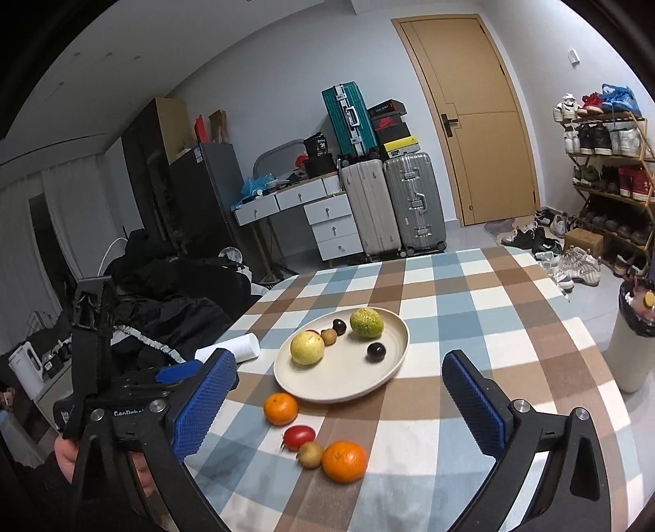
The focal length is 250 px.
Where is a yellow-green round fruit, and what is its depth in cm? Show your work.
Location: (367, 322)
Opposite edges: (350, 323), (383, 323)
Size in pixels = 383 - 350 = 33 px
Actual size: about 4.9 cm
Depth = focal length * actual size / size in pixels = 250 * 4.9 / 33 = 37.1 cm
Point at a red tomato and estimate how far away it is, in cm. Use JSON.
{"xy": [299, 435], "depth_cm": 22.5}
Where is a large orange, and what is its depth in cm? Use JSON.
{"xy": [344, 460], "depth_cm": 17.6}
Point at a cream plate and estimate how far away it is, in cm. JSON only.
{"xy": [342, 375], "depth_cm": 32.0}
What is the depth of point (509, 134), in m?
1.60
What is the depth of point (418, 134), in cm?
183.3
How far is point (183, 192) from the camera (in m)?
1.95
